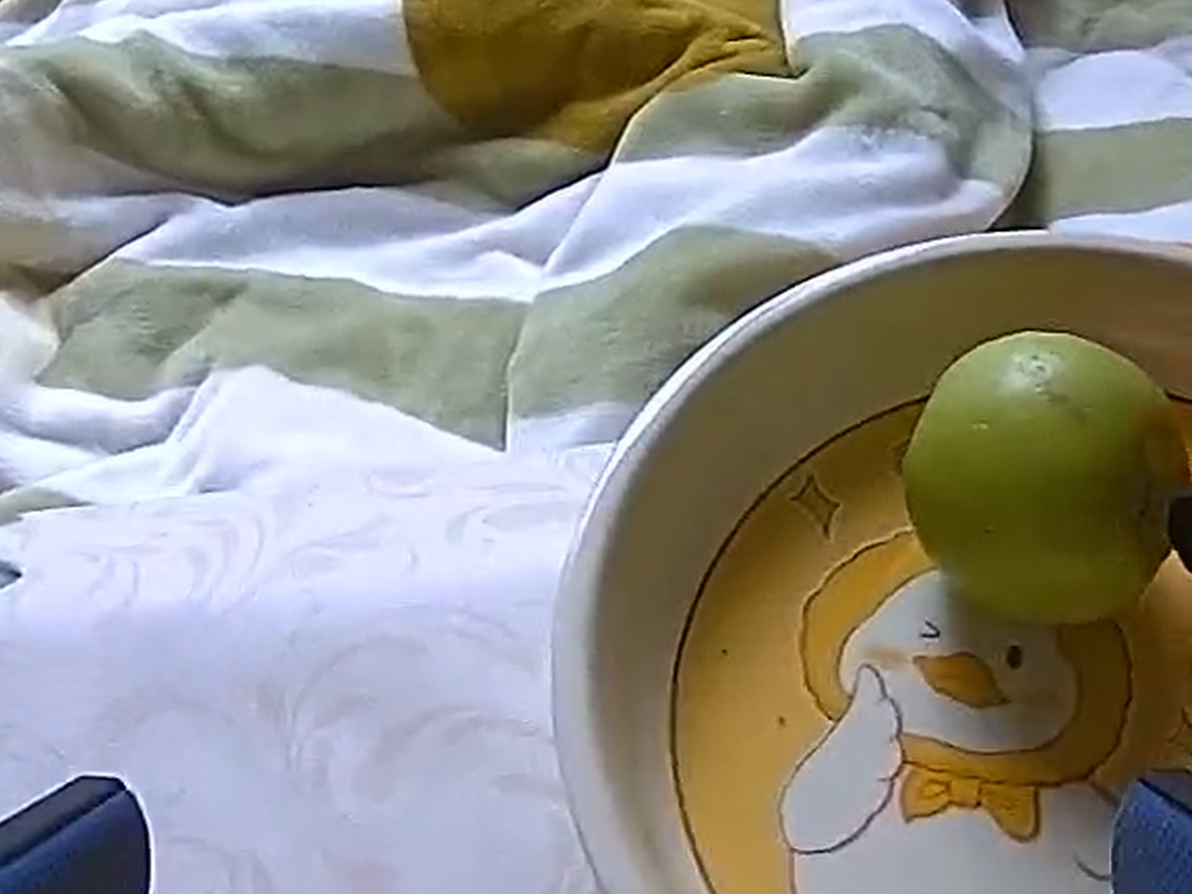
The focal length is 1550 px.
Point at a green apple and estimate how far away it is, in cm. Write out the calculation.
Position in the image: (1048, 445)
Endpoints: (1016, 620), (1064, 334)
Apparent size = √((1064 − 1016)² + (620 − 334)²) = 290 px
Real size ≈ 5.1 cm
Depth = focal length × real size ÷ apparent size = 1550 × 5.1 ÷ 290 = 27.3 cm
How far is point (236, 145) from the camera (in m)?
0.636
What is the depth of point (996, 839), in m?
0.256
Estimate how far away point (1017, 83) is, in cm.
65.7
